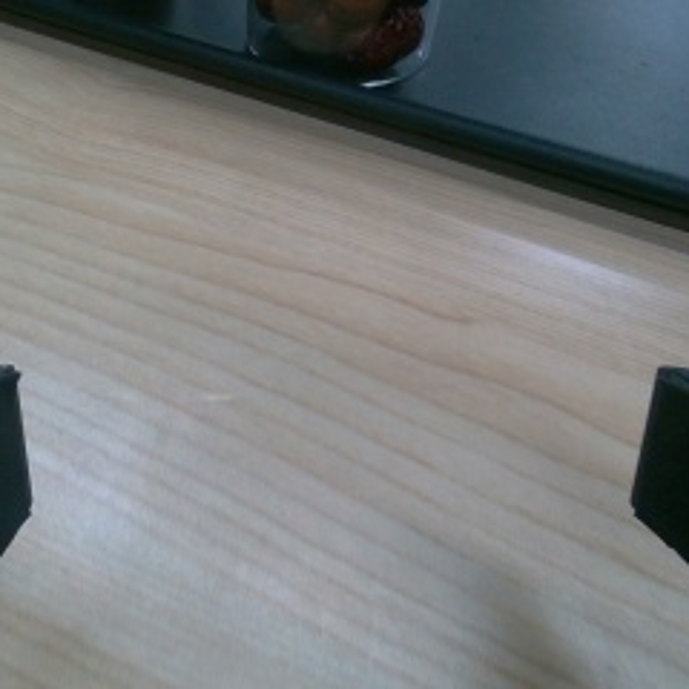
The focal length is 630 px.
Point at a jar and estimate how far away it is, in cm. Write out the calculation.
Location: (357, 38)
Edges: (251, 43), (432, 43)
Span in the image = 432 - 251 = 181 px
Physical span ≈ 6.1 cm
Depth = focal length * physical span / span in the image = 630 * 6.1 / 181 = 21.2 cm
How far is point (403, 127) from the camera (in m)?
0.192
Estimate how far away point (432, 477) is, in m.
0.126
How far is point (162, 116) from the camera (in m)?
0.202
